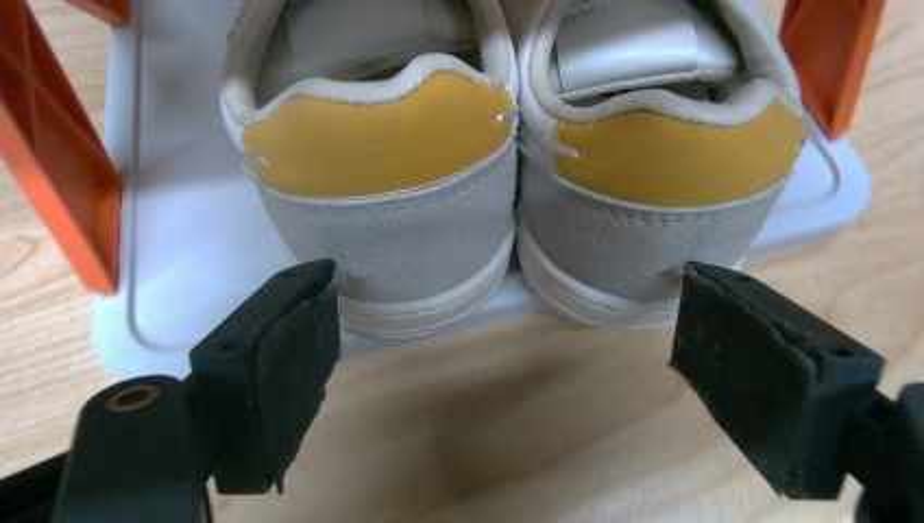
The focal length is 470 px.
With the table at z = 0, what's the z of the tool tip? 3.2 centimetres
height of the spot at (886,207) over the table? 0.0 centimetres
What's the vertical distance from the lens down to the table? 13.8 centimetres
